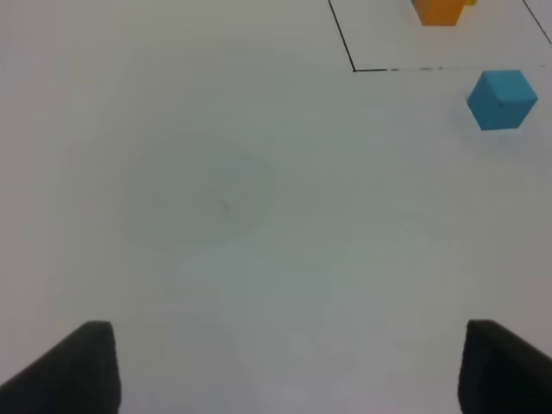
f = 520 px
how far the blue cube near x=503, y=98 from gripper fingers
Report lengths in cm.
41.3
